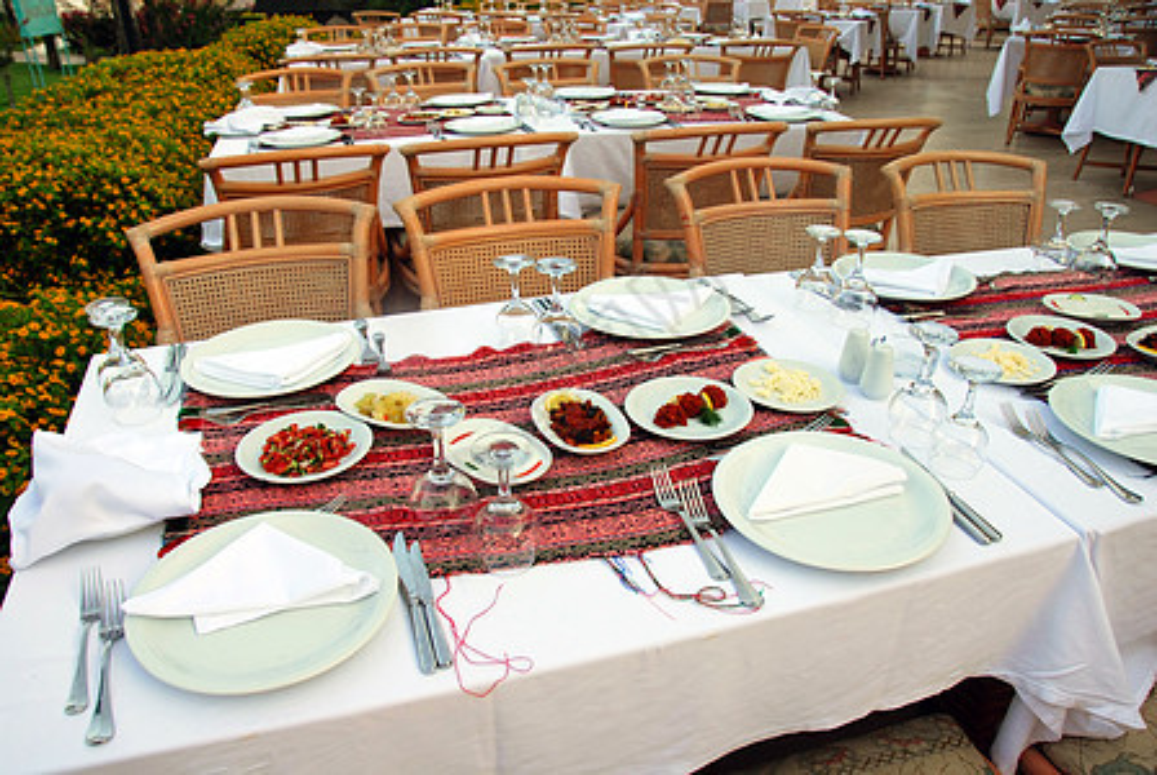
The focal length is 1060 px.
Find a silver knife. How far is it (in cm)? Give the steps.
Location: (414, 605)
Edges: (399, 533), (430, 672)
Size in the image = √((430 - 399)² + (672 - 533)²) = 142 px
Actual size ≈ 14.5 cm
Depth = focal length × actual size / size in the image = 1060 × 14.5 / 142 = 108.2 cm
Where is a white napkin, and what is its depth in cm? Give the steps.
Location: (254, 582)
Edges: (125, 603), (375, 577)
Size in the image = √((375 - 125)² + (603 - 577)²) = 251 px
Actual size ≈ 25.2 cm
Depth = focal length × actual size / size in the image = 1060 × 25.2 / 251 = 106.4 cm
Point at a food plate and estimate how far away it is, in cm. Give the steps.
Location: (282, 629)
Edges: (138, 660), (396, 569)
Size in the image = √((396 - 138)² + (660 - 569)²) = 274 px
Actual size ≈ 26.0 cm
Depth = focal length × actual size / size in the image = 1060 × 26.0 / 274 = 100.6 cm
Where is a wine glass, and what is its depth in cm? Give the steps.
Location: (504, 507)
Edges: (499, 432), (510, 574)
Size in the image = √((510 - 499)² + (574 - 432)²) = 142 px
Actual size ≈ 15.3 cm
Depth = focal length × actual size / size in the image = 1060 × 15.3 / 142 = 114.2 cm
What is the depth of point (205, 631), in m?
1.014
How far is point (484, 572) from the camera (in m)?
1.106
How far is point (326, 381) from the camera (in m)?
1.483
